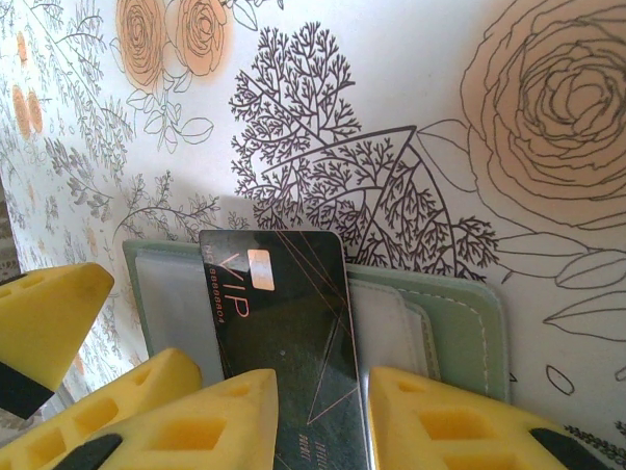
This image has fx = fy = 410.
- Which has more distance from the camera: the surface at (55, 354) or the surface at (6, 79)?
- the surface at (6, 79)
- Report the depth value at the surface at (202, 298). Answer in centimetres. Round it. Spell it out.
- fourteen centimetres
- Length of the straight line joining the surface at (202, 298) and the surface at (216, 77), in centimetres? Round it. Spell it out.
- seven centimetres
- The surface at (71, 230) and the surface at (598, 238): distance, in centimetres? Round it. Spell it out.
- twenty-nine centimetres
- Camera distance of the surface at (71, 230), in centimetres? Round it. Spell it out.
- twenty-seven centimetres
